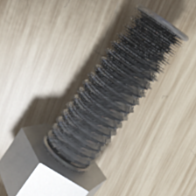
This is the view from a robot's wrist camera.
(1) From this vantage point, how far off is the bolt near (78, 137)? Answer in a sentence.
Solution: The distance between the lens and the bolt near (78, 137) is 0.113 meters.
(2) Looking at this photo, what's the depth of the spot at (178, 156)? Answer in a sentence.
Solution: The z-distance from the camera to the spot at (178, 156) is 0.145 meters.
(3) The spot at (132, 94) nearer to the lens than the spot at (156, 178)?
Solution: yes
(4) What's the range from the camera to the spot at (63, 143)? Answer in a sentence.
Solution: The z-distance from the camera to the spot at (63, 143) is 0.114 meters.
(5) How far into the scene is the spot at (17, 25), counting from the camera? Answer in a sentence.
Solution: The z-distance from the camera to the spot at (17, 25) is 0.123 meters.
